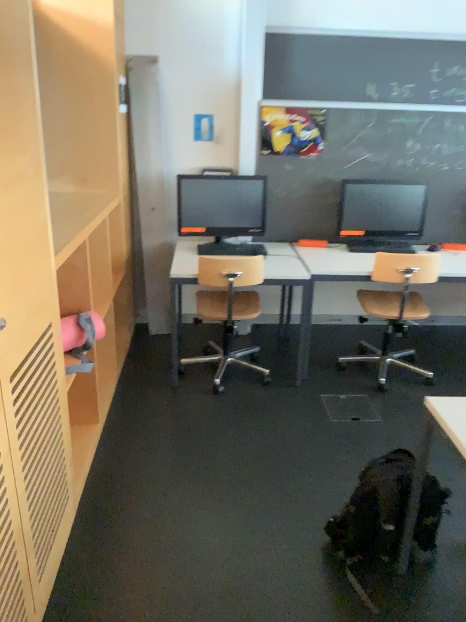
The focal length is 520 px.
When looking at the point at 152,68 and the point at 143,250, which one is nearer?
the point at 152,68

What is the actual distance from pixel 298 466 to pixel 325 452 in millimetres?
195

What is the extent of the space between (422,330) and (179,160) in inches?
87.4

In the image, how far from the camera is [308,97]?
3496 millimetres

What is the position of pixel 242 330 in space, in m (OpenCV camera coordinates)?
(0.08, 0.20, 3.99)

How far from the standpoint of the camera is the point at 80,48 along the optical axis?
3.00 m

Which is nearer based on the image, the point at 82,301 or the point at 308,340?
the point at 82,301

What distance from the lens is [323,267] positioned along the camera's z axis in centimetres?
318

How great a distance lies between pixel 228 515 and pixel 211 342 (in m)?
1.54

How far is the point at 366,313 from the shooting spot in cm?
331

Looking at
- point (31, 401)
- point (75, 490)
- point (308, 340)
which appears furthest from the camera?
point (308, 340)

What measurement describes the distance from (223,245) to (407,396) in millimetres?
1446

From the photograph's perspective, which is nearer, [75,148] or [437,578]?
[437,578]

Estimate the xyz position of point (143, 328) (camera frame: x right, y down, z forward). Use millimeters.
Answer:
(-698, 187, 4074)

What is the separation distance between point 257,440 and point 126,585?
3.42 feet

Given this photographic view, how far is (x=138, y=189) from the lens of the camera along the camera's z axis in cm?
376

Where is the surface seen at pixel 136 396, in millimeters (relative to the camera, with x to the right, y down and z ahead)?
(-569, 543, 3068)

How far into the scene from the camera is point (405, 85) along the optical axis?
11.5ft

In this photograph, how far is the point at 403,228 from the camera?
11.6ft

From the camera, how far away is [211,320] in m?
3.24

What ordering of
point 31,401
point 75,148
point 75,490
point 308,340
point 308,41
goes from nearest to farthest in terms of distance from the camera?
point 31,401
point 75,490
point 75,148
point 308,41
point 308,340

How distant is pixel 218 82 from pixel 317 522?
2855mm

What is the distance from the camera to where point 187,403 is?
119 inches
